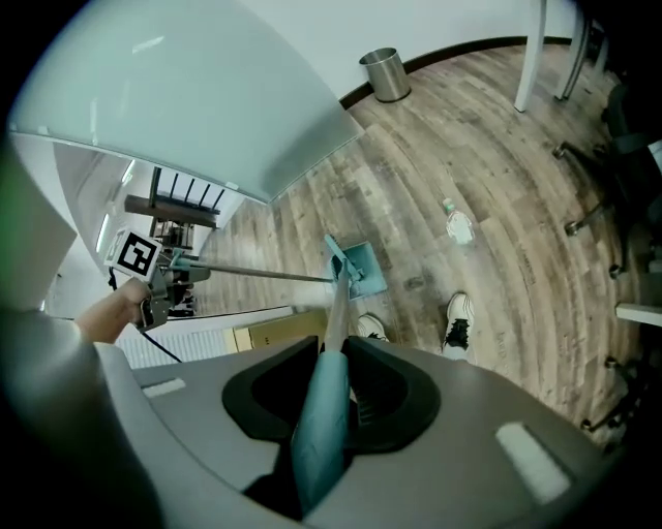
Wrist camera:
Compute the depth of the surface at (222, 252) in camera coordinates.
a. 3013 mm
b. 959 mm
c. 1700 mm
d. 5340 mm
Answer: c. 1700 mm
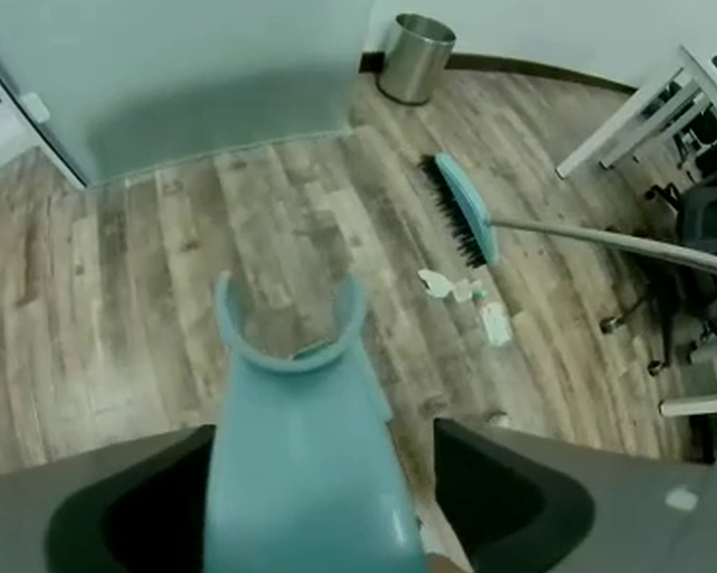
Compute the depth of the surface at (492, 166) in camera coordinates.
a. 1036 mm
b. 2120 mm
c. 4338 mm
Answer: a. 1036 mm
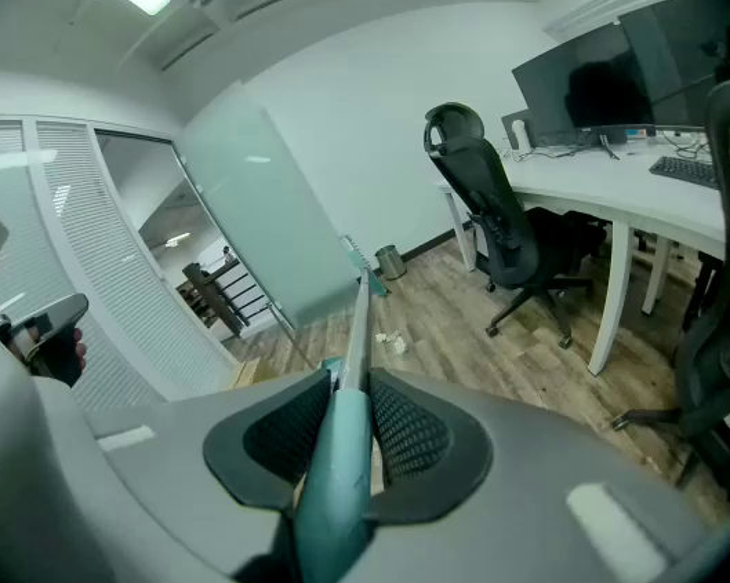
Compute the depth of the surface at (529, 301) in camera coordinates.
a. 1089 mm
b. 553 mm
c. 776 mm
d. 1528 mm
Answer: a. 1089 mm
